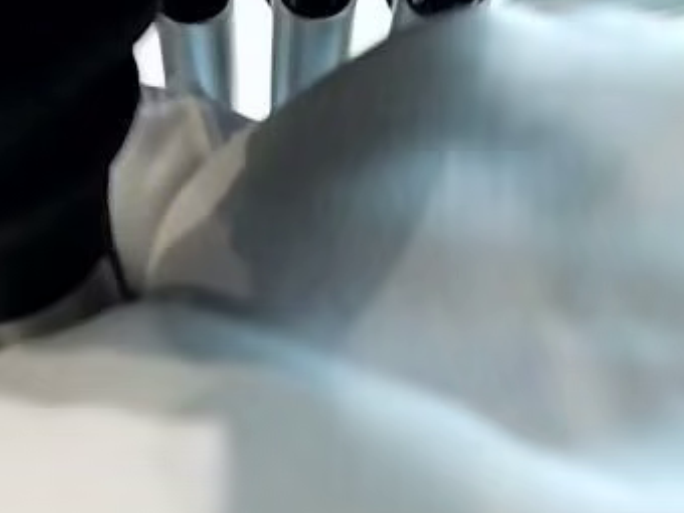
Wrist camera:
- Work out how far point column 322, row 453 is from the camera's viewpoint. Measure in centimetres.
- around 8.2 cm
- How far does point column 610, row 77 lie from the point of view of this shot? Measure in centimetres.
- around 13.5 cm
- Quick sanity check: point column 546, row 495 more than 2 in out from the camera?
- yes
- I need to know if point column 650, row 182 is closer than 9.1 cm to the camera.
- no
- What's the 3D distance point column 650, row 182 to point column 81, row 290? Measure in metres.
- around 0.103 m
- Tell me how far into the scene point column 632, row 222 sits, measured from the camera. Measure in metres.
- around 0.119 m
